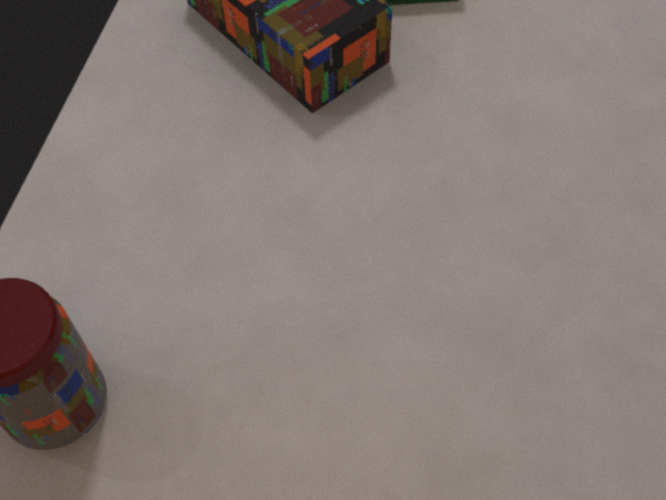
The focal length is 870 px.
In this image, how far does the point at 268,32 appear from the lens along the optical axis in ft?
2.301

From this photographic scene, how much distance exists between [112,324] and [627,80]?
471 mm

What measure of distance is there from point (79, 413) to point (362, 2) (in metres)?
0.387

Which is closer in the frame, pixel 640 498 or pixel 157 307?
pixel 640 498

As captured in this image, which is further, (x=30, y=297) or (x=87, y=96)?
(x=87, y=96)

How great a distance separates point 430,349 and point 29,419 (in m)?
0.267

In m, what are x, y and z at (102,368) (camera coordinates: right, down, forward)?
(-0.160, 0.082, 0.610)

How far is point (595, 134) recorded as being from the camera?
2.332 ft

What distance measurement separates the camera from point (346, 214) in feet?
2.212

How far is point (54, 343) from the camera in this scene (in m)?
0.500

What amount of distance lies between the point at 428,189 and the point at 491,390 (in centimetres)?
17.3

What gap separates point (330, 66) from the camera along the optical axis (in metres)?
0.699

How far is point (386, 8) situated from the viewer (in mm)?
701

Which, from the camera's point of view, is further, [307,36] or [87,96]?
[87,96]

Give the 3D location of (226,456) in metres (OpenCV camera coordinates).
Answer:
(-0.070, 0.136, 0.574)

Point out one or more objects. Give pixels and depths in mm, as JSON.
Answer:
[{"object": "box", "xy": [294, 20], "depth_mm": 696}, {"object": "jar", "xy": [32, 365], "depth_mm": 490}]

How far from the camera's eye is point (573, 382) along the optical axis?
597 mm

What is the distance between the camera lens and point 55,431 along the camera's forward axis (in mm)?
553
